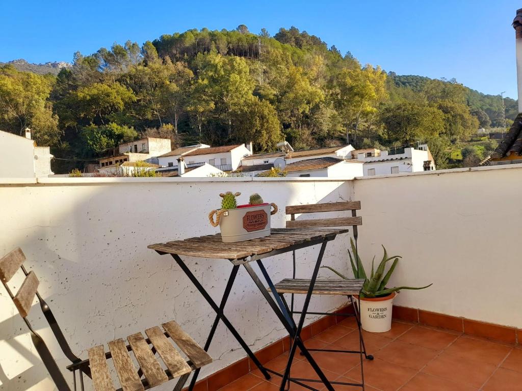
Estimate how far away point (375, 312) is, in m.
2.564
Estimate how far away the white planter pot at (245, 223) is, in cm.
143.8
